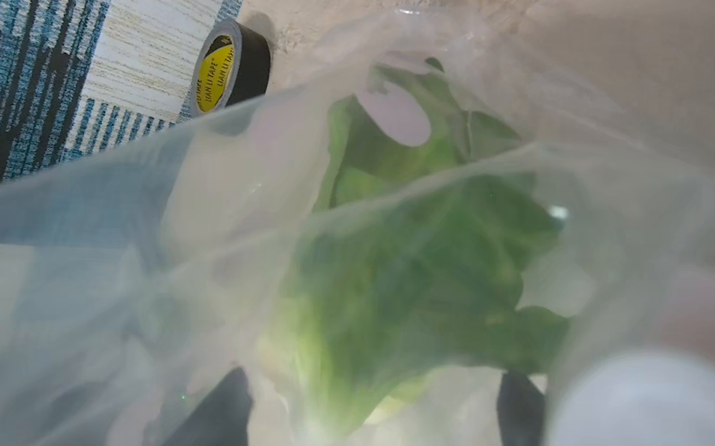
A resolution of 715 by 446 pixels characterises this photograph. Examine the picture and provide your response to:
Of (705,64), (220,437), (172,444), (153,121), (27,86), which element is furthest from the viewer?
(153,121)

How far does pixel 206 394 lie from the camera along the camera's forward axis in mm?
299

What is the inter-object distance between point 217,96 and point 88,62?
0.19 meters

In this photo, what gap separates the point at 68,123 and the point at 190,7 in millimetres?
202

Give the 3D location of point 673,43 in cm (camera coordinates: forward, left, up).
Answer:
(13.9, -13.1, 6.9)

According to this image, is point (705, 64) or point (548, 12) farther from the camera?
point (548, 12)

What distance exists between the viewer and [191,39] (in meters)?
0.48

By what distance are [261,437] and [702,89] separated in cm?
33.2

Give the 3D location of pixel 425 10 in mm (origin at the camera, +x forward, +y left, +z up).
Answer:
(228, -45, 131)

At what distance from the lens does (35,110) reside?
1.445 ft

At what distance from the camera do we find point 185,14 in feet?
1.51

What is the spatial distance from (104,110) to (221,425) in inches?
20.55

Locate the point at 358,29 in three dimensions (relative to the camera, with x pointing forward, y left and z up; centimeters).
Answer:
(27.0, -0.1, 14.0)

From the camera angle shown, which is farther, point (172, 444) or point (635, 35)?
point (172, 444)

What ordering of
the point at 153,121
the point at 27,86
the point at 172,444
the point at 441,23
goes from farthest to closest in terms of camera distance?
the point at 153,121 > the point at 27,86 > the point at 172,444 > the point at 441,23

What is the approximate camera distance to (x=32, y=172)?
476 mm

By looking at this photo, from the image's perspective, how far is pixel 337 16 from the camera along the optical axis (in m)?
0.29

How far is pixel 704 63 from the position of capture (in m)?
0.13

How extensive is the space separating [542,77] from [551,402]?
0.447 feet

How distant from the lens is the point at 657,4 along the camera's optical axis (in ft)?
0.47

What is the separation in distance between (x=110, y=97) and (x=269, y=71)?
0.26 meters

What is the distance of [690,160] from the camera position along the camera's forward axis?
134 millimetres
